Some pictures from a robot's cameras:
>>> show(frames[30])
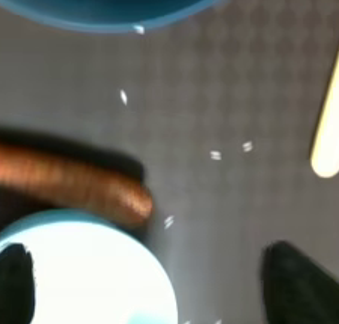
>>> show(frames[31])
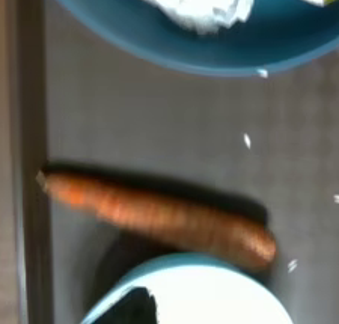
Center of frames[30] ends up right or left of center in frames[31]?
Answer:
right
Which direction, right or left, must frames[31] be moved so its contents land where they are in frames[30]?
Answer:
left
